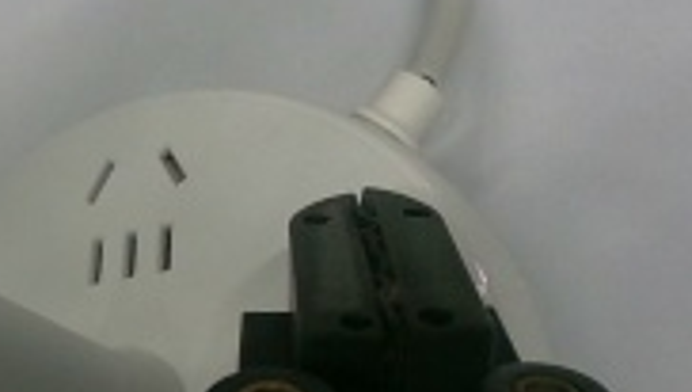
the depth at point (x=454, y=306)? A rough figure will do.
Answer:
8 cm or so.
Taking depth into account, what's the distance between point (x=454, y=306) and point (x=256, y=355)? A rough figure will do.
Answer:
Looks like 2 cm.
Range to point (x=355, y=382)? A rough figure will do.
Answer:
8 cm or so.
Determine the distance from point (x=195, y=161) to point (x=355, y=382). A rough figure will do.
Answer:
That's roughly 6 cm.
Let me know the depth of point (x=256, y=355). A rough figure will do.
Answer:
Somewhere near 9 cm.
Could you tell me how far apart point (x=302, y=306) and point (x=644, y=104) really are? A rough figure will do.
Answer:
8 cm or so.
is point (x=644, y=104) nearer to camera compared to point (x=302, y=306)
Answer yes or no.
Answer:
No
